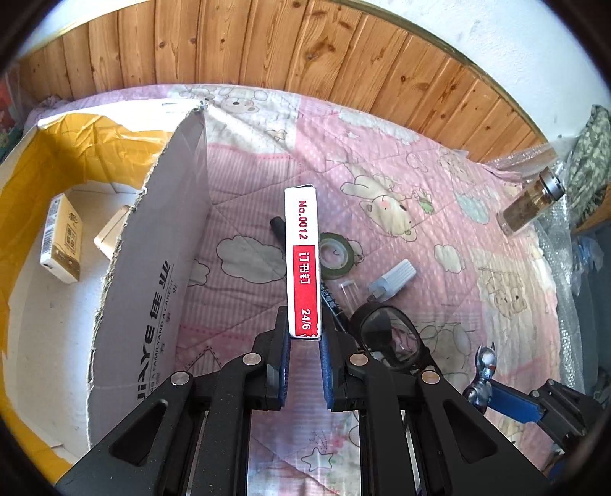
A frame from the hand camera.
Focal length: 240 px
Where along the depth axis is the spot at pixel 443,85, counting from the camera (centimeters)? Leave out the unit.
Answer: 32.7
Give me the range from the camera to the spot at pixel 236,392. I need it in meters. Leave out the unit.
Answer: 0.061
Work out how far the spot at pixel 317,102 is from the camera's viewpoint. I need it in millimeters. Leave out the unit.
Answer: 369
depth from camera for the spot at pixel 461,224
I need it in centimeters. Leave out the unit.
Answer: 32.6
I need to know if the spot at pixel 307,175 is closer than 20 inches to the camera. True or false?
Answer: True.
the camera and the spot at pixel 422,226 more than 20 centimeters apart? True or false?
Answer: True.
